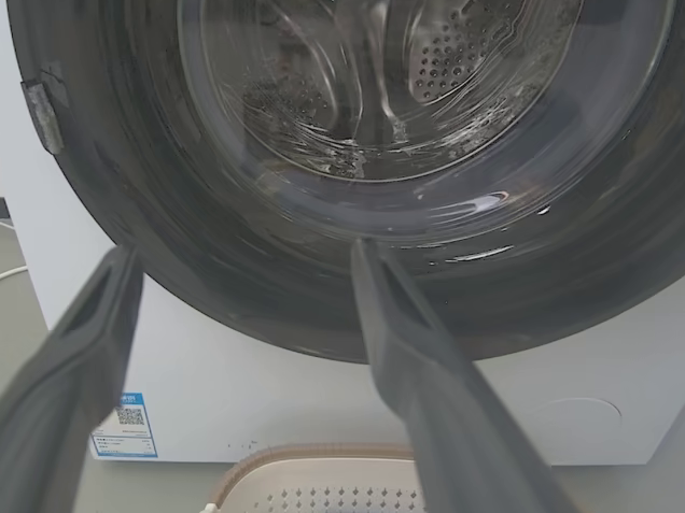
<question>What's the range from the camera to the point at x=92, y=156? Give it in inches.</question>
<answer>12.8 inches</answer>
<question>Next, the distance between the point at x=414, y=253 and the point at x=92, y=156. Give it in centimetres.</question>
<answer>24.2 centimetres</answer>
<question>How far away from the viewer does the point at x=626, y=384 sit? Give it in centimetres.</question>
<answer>53.8 centimetres</answer>
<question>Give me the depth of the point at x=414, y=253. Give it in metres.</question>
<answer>0.412 metres</answer>
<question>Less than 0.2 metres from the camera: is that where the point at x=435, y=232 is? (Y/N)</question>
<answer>N</answer>
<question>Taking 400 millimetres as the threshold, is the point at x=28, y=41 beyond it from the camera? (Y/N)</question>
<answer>N</answer>
